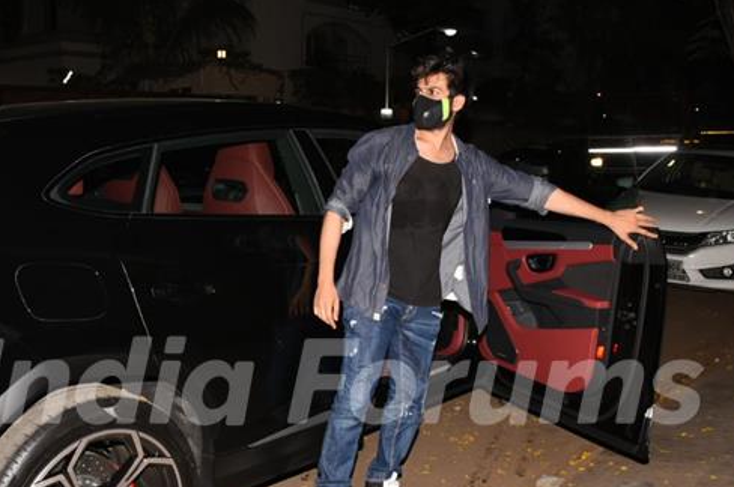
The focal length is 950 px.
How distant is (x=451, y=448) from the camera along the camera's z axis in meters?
5.27

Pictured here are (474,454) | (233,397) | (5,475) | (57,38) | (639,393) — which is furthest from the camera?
(57,38)

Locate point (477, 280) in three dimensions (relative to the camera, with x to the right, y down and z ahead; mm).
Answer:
(438, 146, 3796)

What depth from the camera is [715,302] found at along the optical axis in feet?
30.9

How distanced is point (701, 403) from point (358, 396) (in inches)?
125

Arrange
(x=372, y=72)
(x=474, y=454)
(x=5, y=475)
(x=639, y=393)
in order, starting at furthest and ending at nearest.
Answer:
(x=372, y=72) > (x=474, y=454) > (x=639, y=393) > (x=5, y=475)

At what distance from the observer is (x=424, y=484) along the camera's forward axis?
4749mm

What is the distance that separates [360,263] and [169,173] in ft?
2.87

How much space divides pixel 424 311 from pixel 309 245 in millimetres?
531

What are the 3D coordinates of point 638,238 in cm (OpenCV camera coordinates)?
(119, -2, 424)

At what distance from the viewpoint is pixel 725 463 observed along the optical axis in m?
4.92

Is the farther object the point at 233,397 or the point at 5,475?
the point at 233,397

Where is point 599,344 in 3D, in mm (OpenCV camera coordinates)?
(1075, 471, 4450)

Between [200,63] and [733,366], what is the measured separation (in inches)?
492

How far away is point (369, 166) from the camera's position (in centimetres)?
355

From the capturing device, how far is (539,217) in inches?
187

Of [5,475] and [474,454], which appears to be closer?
[5,475]

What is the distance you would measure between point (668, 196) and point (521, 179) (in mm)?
6235

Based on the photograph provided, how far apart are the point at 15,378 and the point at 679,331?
6534mm

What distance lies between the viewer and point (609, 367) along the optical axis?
4.33 meters

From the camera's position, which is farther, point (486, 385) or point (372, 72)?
point (372, 72)

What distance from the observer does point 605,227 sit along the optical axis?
4.36 m

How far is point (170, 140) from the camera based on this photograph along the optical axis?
3504mm
